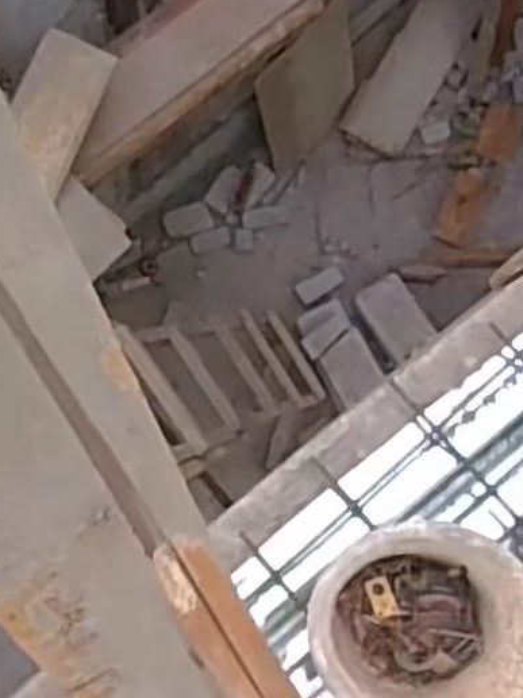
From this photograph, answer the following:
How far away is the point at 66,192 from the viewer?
2317 millimetres

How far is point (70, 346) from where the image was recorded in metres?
0.552

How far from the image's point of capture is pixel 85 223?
2.314 m

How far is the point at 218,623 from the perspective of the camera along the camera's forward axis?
280 mm

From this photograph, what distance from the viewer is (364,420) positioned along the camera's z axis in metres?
1.336

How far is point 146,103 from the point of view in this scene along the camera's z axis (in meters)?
2.406

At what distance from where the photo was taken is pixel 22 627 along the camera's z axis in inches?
28.09

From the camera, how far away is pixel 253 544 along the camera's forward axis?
49.78 inches

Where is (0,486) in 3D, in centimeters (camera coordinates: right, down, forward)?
(-16.3, 8.6, 60.6)

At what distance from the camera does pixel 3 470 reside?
0.597 m
